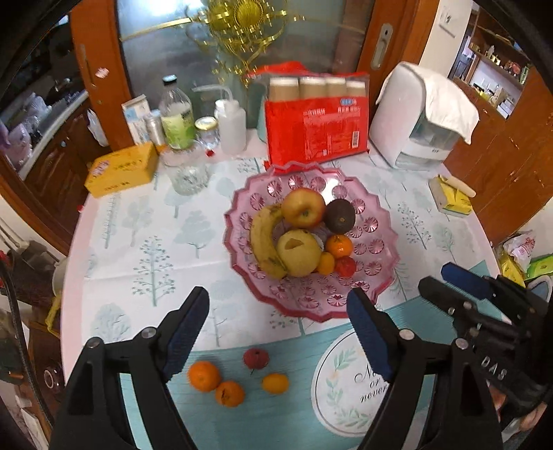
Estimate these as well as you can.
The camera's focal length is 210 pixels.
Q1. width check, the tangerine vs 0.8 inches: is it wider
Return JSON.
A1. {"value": true}

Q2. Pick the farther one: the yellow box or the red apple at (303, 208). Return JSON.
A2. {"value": "yellow box"}

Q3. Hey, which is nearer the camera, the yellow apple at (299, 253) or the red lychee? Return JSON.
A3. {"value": "red lychee"}

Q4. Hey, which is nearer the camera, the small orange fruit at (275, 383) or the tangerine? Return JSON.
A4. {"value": "small orange fruit"}

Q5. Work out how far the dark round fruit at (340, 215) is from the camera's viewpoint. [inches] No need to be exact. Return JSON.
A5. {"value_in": 12}

